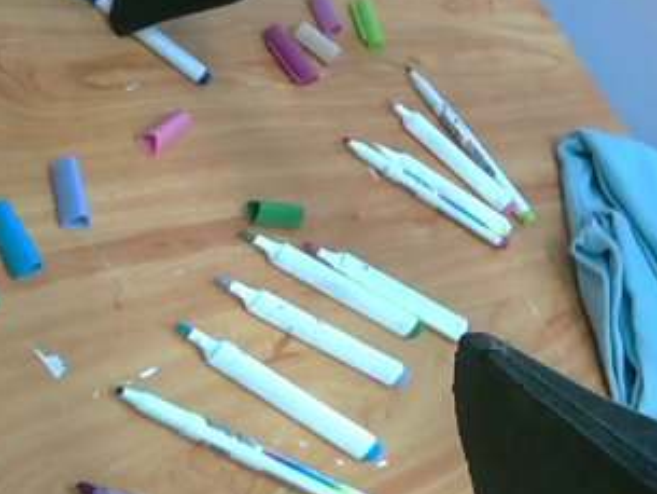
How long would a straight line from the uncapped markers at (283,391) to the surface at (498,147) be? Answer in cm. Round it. about 32 cm
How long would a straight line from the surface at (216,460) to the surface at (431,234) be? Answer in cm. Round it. about 23 cm
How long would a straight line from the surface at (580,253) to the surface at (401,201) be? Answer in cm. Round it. about 15 cm
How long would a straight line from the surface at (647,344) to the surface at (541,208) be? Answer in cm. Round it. about 12 cm
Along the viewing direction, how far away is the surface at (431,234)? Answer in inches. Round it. about 20 in
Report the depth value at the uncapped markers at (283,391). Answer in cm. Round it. about 37 cm
